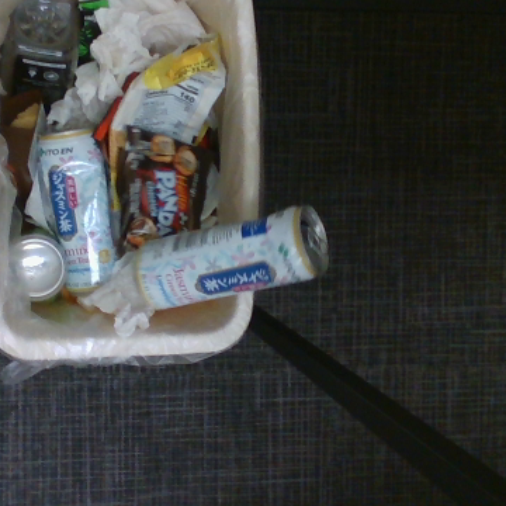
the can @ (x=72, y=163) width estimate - 52 mm
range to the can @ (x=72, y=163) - 739 mm
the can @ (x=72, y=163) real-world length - 138 mm
